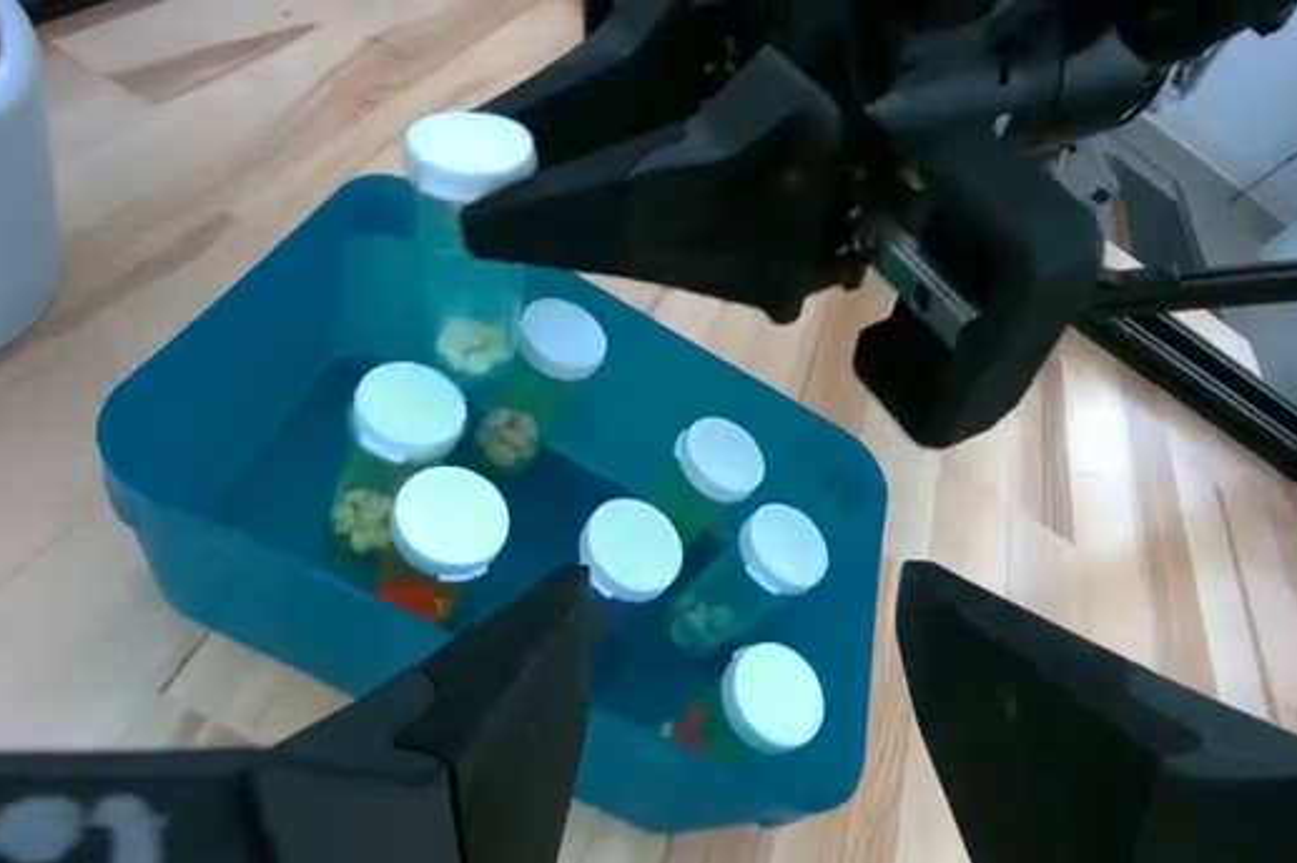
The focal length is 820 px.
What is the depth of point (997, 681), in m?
0.079
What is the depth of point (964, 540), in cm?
38.0
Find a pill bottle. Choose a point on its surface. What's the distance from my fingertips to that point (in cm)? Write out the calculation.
Where the fingertips would meet: at (756, 601), depth ≈ 11.0 cm
Pill bottle: at (450, 515), depth ≈ 18.9 cm
Ahead = object depth − fingertip depth = 18.9 − 11.0 = 7.9 cm
Right of the fingertips ≈ -6.4 cm
Down from the fingertips ≈ -0.6 cm
Distance = √(ahead² + right² + down²) = √(7.9² + (-6.4)² + (-0.6)²) = 10.2 cm
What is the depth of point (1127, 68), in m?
0.216
